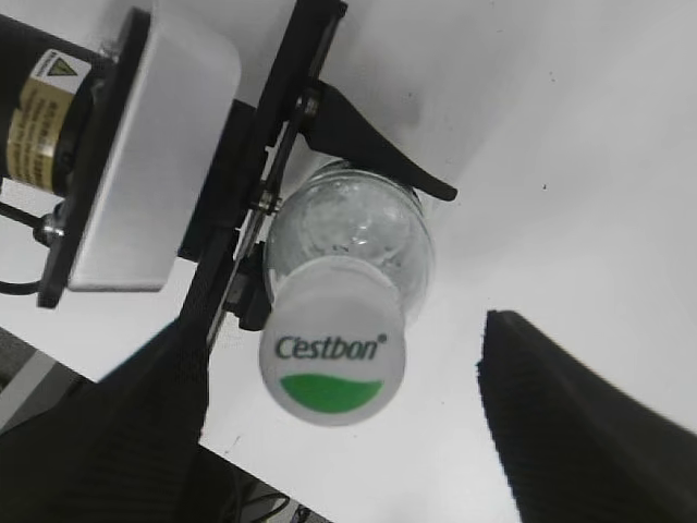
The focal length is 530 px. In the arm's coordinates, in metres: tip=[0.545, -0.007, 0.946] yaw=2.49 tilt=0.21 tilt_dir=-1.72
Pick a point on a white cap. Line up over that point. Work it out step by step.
White cap: pixel (332, 354)
Going straight down, the gripper lands at: (346, 353)
Offset right in the picture ~ -0.002 m
Offset up in the picture ~ 0.003 m
Picture right, in the arm's axes = (cos(yaw), sin(yaw)) = (cos(2.49), sin(2.49)) = (-0.795, 0.606)
Picture up, in the arm's axes = (-sin(yaw), cos(yaw)) = (-0.606, -0.795)
Move = offset right * picture right + offset up * picture up = -0.002 * (-0.795, 0.606) + 0.003 * (-0.606, -0.795) = (0.000, -0.004) m
New position = tip + move = (0.545, -0.007) + (0.000, -0.004) = (0.545, -0.011) m
Length of the move = sqrt(0.000**2 + (-0.004)**2) = 0.004 m
Lined up already (within 0.02 m)? 0.004 < 0.02, so yes
